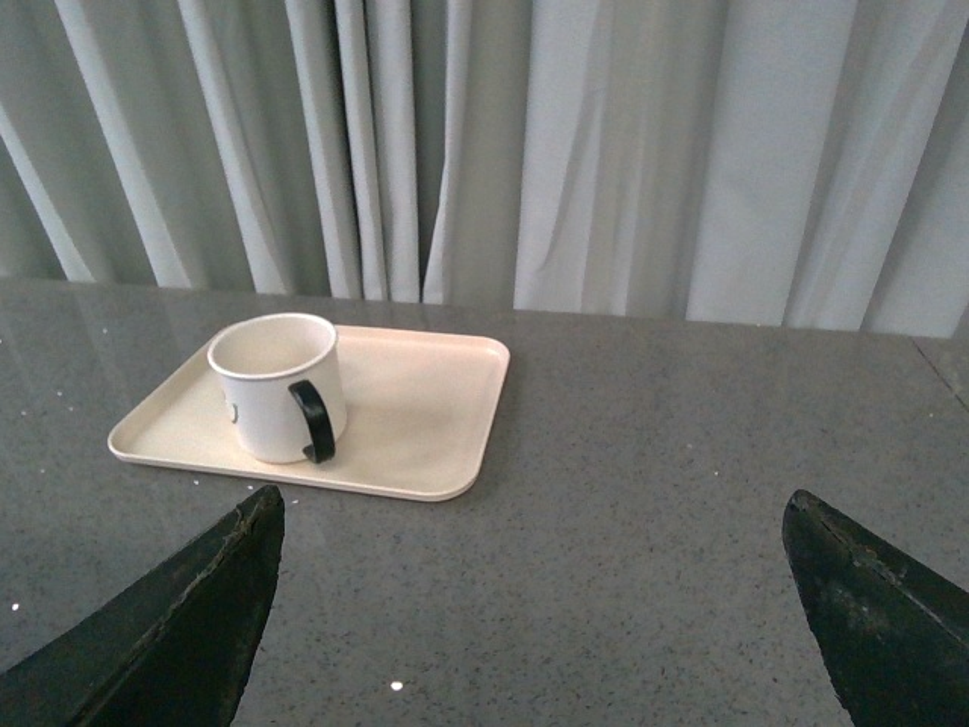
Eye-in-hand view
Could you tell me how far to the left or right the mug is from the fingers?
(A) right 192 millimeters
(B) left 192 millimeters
B
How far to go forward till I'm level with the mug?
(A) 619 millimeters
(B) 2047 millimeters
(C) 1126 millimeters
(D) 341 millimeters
D
